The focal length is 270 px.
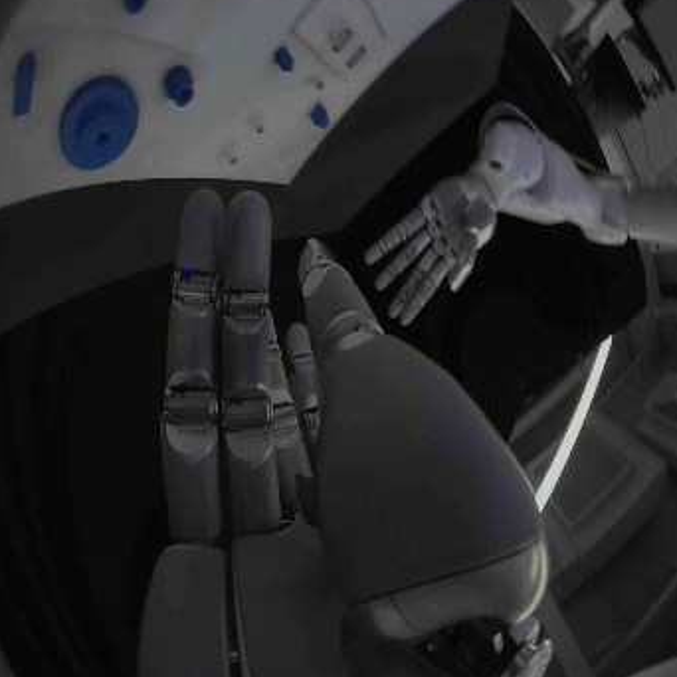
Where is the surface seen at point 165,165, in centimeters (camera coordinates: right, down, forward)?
(-14.9, -11.7, 18.4)

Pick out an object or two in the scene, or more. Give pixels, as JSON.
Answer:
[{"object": "gear", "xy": [97, 123]}]

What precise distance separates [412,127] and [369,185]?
16.8 cm

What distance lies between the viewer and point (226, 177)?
0.259 metres

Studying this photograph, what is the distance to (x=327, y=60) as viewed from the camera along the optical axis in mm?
196

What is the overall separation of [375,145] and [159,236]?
1.248 ft

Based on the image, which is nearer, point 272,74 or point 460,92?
point 272,74

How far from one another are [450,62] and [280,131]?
0.297m

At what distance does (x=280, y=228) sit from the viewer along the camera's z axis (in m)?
0.483

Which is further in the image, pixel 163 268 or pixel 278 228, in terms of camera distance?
pixel 278 228

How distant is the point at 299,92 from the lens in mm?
224

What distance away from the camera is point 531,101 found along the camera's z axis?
38.30 inches

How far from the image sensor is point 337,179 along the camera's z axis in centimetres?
46.8

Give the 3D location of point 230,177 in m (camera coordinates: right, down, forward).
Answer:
(-0.121, -0.142, 0.265)

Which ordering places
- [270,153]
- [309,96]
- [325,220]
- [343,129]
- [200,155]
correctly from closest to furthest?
1. [200,155]
2. [309,96]
3. [270,153]
4. [343,129]
5. [325,220]

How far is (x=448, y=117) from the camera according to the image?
1.717 feet

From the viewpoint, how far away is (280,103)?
22.2cm
